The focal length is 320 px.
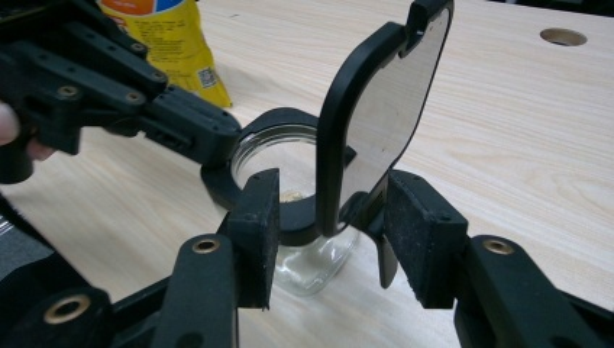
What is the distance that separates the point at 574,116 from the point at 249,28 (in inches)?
16.24

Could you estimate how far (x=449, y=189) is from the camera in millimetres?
247

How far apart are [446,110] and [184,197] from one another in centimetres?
25.9

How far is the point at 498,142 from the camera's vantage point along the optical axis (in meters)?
0.28

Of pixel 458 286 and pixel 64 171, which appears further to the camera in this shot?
pixel 64 171

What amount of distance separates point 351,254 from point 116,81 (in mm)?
168

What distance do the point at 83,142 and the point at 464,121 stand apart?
0.38 metres

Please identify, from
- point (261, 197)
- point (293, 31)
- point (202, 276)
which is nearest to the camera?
point (202, 276)

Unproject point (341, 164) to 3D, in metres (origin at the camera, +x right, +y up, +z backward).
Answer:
(0.009, 0.002, -0.082)

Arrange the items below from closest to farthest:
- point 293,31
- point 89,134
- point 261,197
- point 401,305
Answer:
point 261,197 → point 401,305 → point 89,134 → point 293,31

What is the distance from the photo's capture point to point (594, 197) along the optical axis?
232mm

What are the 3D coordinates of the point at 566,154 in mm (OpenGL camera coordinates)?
(219, 16, -262)

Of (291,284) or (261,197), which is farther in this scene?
(291,284)

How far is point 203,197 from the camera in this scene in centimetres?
25.8

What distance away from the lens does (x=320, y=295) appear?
0.652 feet

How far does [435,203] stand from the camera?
0.254 feet

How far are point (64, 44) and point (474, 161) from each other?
0.932 feet

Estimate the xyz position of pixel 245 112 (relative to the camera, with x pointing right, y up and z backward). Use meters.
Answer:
(-0.064, 0.064, -0.331)

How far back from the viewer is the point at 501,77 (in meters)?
0.34

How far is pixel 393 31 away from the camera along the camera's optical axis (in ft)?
0.25

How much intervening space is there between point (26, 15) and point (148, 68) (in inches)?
1.80

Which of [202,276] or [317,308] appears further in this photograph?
[317,308]

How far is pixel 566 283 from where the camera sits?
19.3cm
